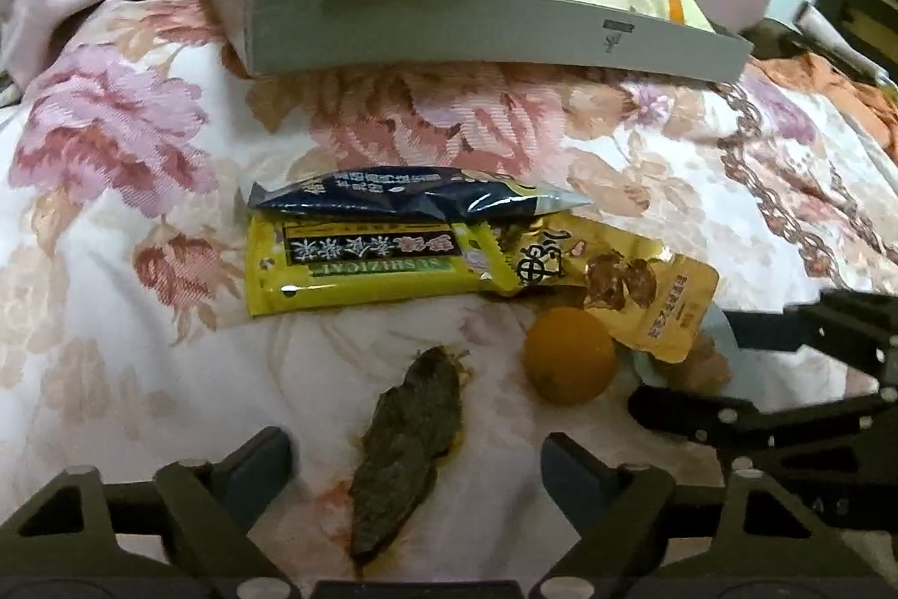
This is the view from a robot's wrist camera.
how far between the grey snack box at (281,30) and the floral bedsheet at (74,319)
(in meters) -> 0.132 meters
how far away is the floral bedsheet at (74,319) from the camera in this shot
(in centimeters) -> 16.4 centimeters
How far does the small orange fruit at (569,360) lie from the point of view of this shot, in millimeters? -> 179 millimeters
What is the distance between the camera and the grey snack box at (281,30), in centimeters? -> 16.3 centimeters
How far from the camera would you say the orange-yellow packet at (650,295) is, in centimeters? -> 20.2 centimeters
